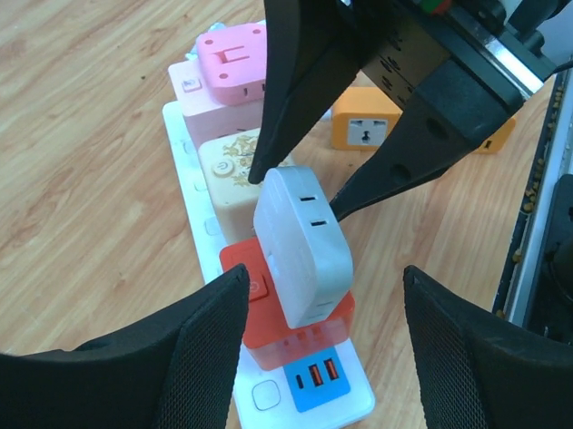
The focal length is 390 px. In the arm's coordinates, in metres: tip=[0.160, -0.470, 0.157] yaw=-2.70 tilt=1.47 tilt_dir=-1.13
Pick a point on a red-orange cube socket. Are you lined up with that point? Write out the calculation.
Red-orange cube socket: pixel (280, 345)
Going straight down, the gripper lands at: (323, 271)
Gap right in the picture ≈ -0.022 m
Gap up in the picture ≈ -0.009 m
Picture right, in the arm's axes = (cos(yaw), sin(yaw)) = (cos(-2.70), sin(-2.70)) = (-0.904, -0.427)
Picture up, in the arm's axes = (-sin(yaw), cos(yaw)) = (0.427, -0.904)
Move = gap right × picture right + gap up × picture up = -0.022 × (-0.904, -0.427) + (-0.009) × (0.427, -0.904) = (0.016, 0.018) m
Target = tip + move = (0.160, -0.470) + (0.016, 0.018) = (0.176, -0.452) m
Length of the move = √(0.016² + 0.018²) = 0.024 m
Lined up (within 0.02 m)? 0.024 ≥ 0.02, so no
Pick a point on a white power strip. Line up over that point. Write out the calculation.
White power strip: pixel (269, 416)
Going straight down, the gripper lands at: (323, 271)
Gap right in the picture ≈ -0.031 m
Gap up in the picture ≈ -0.036 m
Picture right, in the arm's axes = (cos(yaw), sin(yaw)) = (cos(-2.70), sin(-2.70)) = (-0.904, -0.427)
Picture up, in the arm's axes = (-sin(yaw), cos(yaw)) = (0.427, -0.904)
Move = gap right × picture right + gap up × picture up = -0.031 × (-0.904, -0.427) + (-0.036) × (0.427, -0.904) = (0.013, 0.046) m
Target = tip + move = (0.160, -0.470) + (0.013, 0.046) = (0.173, -0.424) m
Length of the move = √(0.013² + 0.046²) = 0.048 m
Lined up already (within 0.02 m)? 0.048 ≥ 0.02, so no
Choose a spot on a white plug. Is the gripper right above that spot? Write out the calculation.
White plug: pixel (303, 245)
Going straight down, the gripper lands at: (323, 271)
Gap right in the picture ≈ -0.008 m
Gap up in the picture ≈ 0.011 m
Picture right, in the arm's axes = (cos(yaw), sin(yaw)) = (cos(-2.70), sin(-2.70)) = (-0.904, -0.427)
Picture up, in the arm's axes = (-sin(yaw), cos(yaw)) = (0.427, -0.904)
Move = gap right × picture right + gap up × picture up = -0.008 × (-0.904, -0.427) + 0.011 × (0.427, -0.904) = (0.012, -0.007) m
Target = tip + move = (0.160, -0.470) + (0.012, -0.007) = (0.172, -0.477) m
Length of the move = √(0.012² + (-0.007)²) = 0.014 m
Lined up (within 0.02 m)? 0.014 < 0.02, so yes
